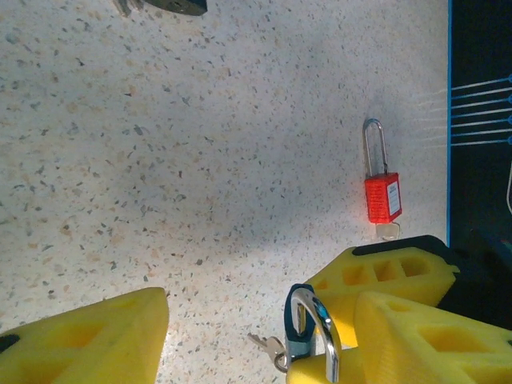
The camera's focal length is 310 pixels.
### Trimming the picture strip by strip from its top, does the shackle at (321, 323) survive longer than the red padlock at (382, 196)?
Yes.

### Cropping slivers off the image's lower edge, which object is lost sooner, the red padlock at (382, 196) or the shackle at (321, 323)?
The shackle.

